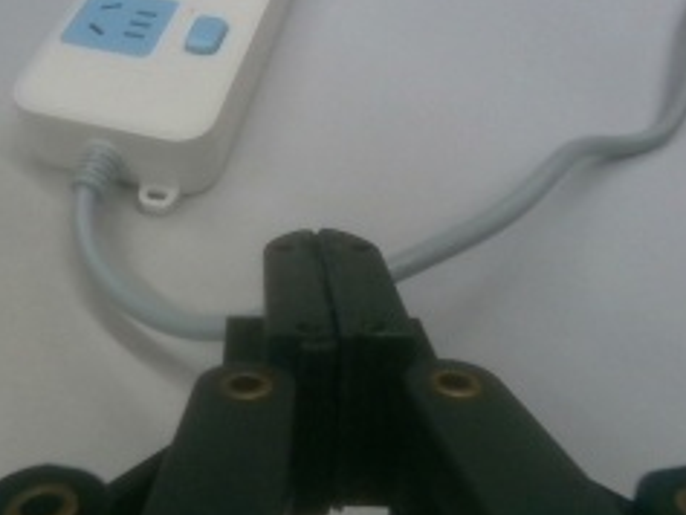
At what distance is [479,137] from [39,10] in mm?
196

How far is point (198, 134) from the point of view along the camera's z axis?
194mm

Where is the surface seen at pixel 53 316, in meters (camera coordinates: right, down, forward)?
(-0.089, 0.018, 0.184)

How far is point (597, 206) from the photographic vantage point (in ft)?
0.77

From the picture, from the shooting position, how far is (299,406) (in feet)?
0.26

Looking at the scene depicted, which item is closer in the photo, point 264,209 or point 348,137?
point 264,209

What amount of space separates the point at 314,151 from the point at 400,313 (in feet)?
0.51

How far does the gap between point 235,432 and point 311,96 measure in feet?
0.66

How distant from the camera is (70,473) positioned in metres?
0.06

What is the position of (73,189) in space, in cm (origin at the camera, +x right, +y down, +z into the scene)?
(-8.6, -2.2, 19.1)

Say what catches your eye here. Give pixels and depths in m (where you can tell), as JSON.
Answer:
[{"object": "strip", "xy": [175, 24], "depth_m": 0.220}, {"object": "cable", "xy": [548, 183]}]

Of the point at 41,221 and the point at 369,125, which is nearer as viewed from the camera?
the point at 41,221

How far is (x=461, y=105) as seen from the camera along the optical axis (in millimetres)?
255

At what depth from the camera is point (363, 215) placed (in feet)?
0.72

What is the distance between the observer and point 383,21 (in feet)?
0.92

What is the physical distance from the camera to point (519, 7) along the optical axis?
0.969 ft

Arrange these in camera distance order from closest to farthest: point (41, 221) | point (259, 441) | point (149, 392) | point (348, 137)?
point (259, 441)
point (149, 392)
point (41, 221)
point (348, 137)
